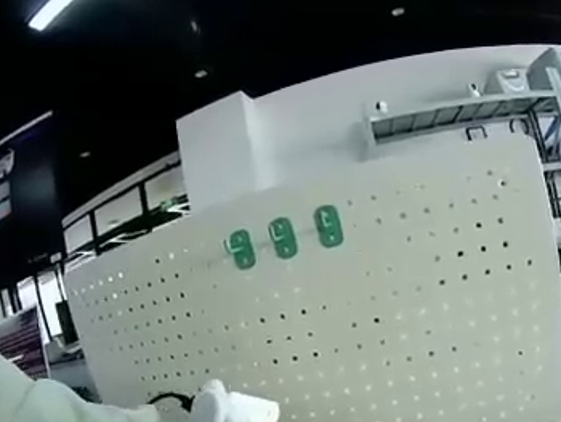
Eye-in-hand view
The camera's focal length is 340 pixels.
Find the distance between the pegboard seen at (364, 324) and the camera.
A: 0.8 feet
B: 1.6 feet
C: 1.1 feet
C
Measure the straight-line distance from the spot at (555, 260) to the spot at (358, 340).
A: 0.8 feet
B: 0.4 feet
A
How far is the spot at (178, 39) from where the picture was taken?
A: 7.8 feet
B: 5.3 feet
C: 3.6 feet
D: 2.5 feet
A
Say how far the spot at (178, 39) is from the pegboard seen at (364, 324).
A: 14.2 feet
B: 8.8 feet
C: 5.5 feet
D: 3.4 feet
B
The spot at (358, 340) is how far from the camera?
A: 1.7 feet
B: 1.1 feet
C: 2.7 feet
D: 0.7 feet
B
